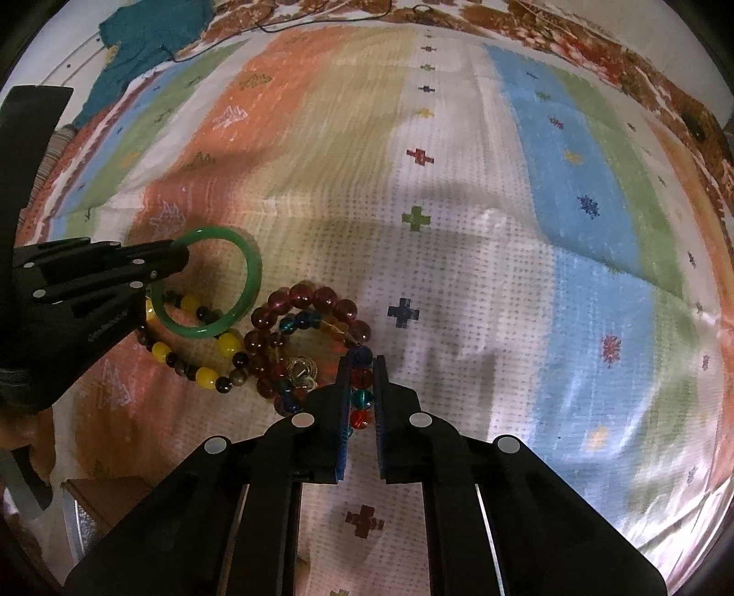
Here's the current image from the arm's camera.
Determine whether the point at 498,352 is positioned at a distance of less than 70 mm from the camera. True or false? False
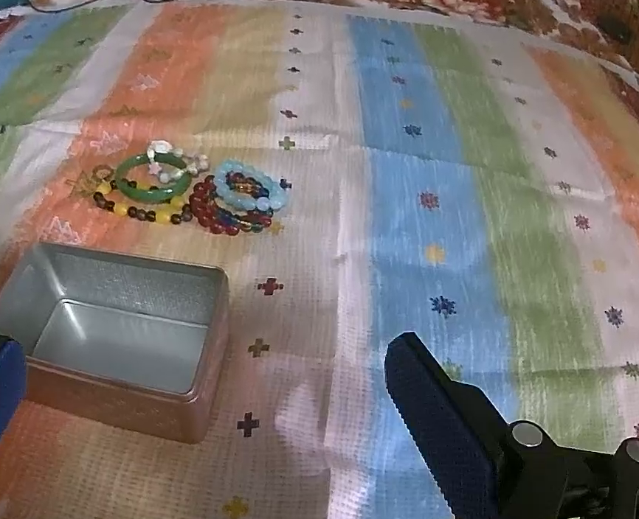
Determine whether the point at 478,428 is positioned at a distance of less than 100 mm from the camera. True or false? True
